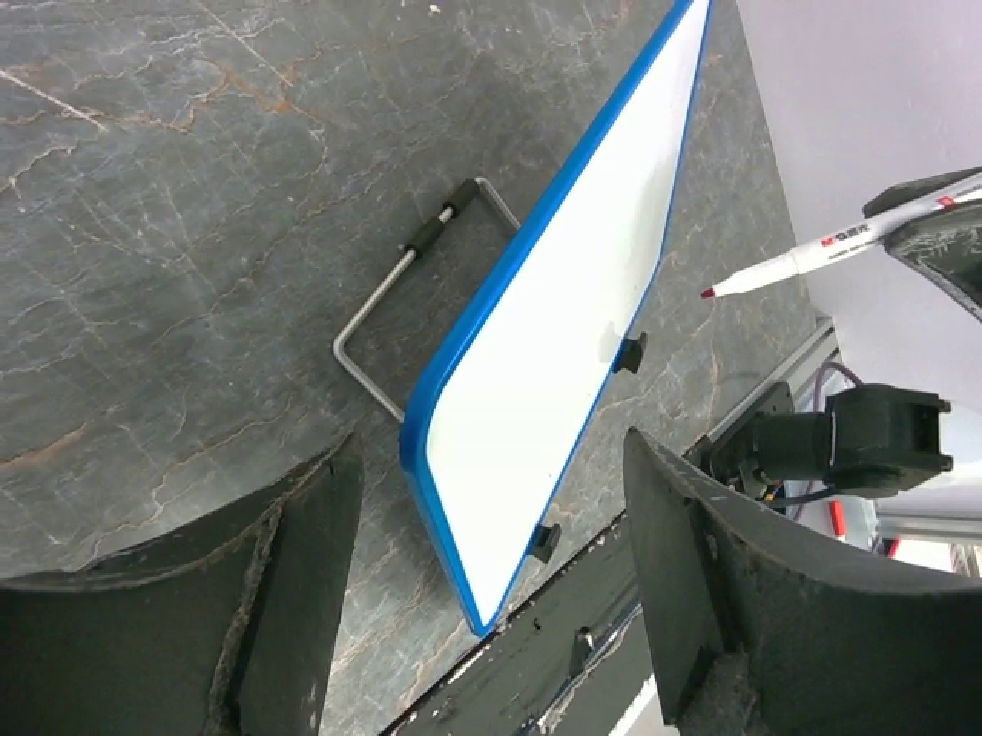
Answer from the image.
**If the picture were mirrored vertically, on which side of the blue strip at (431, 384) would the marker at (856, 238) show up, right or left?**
Right.

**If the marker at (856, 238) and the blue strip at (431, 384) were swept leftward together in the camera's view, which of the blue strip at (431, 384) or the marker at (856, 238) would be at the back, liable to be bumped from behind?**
The marker.

